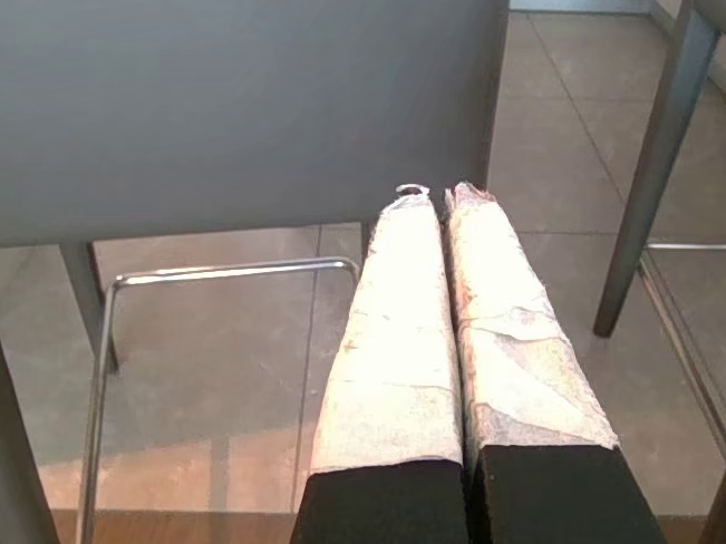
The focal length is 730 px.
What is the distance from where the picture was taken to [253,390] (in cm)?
101.6

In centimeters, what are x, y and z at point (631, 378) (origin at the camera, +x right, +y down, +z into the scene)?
(39.4, 15.6, 104.2)

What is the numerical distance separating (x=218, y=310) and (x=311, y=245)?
0.750 ft

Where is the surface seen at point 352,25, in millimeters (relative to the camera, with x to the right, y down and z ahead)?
(-4, -123, 354)

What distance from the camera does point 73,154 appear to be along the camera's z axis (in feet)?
1.249

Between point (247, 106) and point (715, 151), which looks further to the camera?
point (715, 151)

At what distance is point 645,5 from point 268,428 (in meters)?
1.921

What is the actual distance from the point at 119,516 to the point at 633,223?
29.98 inches

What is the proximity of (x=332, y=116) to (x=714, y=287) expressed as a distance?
3.357 ft

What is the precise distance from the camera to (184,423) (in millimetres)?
969

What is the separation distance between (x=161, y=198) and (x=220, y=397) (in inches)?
25.23

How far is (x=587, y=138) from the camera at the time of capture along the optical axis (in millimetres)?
1613

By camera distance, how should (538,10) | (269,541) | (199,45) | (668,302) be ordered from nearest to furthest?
(199,45) → (269,541) → (668,302) → (538,10)

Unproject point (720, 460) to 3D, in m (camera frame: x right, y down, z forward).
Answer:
(0.470, 0.248, 0.929)

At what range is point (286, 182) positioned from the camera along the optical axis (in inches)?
16.05

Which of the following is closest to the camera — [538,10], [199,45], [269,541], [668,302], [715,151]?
[199,45]

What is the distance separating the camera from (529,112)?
1710mm

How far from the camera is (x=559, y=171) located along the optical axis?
1.501m

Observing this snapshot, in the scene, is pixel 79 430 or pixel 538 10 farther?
pixel 538 10

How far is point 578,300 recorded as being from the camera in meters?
1.173

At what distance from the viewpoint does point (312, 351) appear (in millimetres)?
1077

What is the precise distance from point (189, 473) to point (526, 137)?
107.4 cm

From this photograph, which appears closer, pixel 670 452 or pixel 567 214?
pixel 670 452
